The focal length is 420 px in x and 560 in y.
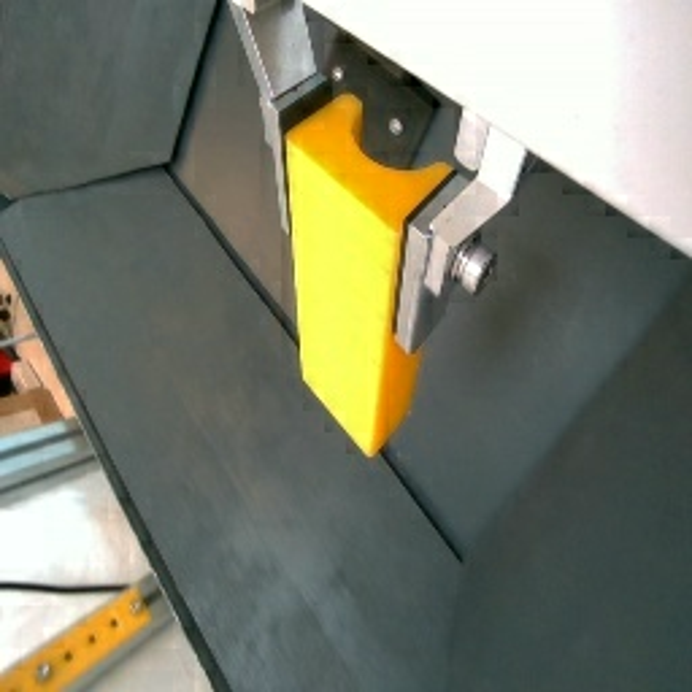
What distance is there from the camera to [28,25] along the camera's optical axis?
480 mm

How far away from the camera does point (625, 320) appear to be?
30.2cm

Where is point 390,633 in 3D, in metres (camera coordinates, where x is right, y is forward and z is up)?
(0.045, 0.356, -0.184)

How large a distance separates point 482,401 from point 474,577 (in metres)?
0.112

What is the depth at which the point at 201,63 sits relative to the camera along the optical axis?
51.1 cm

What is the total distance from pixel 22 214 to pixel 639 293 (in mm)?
673

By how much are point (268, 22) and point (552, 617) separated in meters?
0.309

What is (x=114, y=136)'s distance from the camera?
529mm

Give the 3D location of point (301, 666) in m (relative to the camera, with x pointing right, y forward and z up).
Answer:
(-0.031, 0.351, -0.201)

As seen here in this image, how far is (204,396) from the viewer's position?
439 millimetres

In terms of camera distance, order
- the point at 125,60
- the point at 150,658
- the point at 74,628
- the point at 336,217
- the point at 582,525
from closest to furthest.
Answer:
the point at 336,217 < the point at 582,525 < the point at 74,628 < the point at 150,658 < the point at 125,60

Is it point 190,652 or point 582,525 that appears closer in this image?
point 582,525

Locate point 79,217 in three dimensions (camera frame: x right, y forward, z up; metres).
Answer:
(-0.330, 0.533, 0.123)

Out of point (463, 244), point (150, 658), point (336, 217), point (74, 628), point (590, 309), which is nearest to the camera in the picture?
point (463, 244)

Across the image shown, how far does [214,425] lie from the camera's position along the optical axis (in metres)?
0.426

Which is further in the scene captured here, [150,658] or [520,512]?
[150,658]

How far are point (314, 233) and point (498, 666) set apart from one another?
290 mm

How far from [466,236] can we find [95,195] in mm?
577

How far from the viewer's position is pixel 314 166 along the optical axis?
0.126 m

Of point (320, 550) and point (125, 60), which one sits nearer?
point (320, 550)

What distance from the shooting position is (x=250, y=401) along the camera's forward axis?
0.434 meters

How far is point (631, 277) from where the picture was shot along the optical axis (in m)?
0.298

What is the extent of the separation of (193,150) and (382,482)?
38.5 cm
